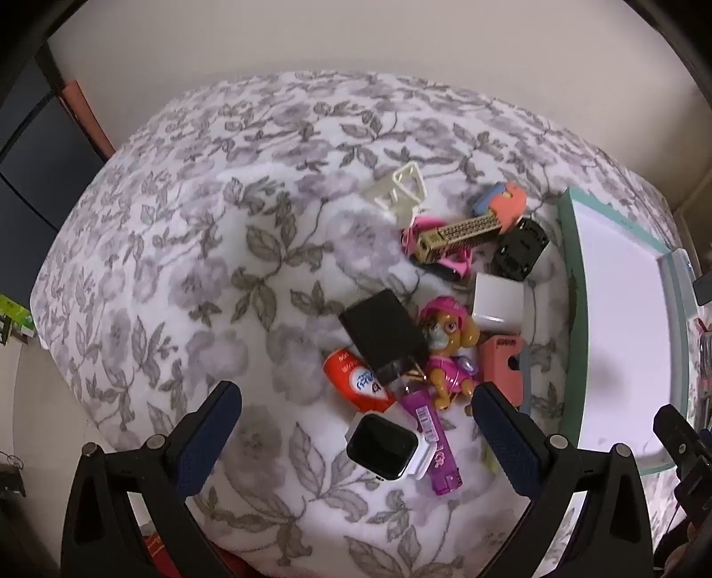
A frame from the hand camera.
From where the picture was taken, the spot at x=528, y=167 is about 26.6 centimeters away.
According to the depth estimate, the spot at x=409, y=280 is 22.0 centimeters from the camera.
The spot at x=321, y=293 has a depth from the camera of 22.1 centimeters.
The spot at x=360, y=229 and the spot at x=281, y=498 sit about 23.6 centimeters from each other.
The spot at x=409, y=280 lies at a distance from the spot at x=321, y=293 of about 7.3 centimeters.
